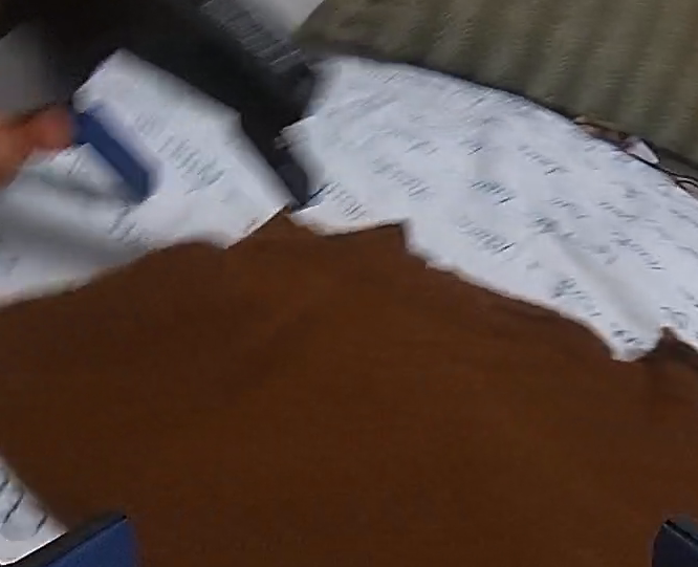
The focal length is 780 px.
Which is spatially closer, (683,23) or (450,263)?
(450,263)

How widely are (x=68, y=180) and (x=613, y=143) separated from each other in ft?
3.071

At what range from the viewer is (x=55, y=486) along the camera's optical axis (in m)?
0.214

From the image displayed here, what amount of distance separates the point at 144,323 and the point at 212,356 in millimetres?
30

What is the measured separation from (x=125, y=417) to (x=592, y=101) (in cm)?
102.0

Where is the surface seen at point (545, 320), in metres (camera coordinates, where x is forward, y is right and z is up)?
(0.393, 0.101, -0.018)

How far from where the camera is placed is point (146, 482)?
22.7 cm

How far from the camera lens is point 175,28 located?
218 millimetres

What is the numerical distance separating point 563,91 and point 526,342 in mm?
826

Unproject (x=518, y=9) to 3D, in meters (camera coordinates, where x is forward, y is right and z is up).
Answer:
(1.036, 0.233, 0.388)

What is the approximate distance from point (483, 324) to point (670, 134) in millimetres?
929

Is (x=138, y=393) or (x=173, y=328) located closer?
(x=138, y=393)

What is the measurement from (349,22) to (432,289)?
73.9 centimetres

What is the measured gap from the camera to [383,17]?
1.030 m

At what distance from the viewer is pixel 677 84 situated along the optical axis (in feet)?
3.624

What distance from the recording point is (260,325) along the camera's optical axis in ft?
1.018

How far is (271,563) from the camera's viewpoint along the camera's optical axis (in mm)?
216

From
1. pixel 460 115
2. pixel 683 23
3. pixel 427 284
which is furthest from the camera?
pixel 683 23

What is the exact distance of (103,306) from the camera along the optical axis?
0.291 m

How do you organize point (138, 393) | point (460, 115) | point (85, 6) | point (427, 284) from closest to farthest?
point (85, 6) < point (138, 393) < point (427, 284) < point (460, 115)

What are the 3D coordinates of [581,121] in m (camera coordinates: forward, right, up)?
(1.117, 0.343, 0.247)

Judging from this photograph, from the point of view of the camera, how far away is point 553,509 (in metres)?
0.273

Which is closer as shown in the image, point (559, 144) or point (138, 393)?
point (138, 393)
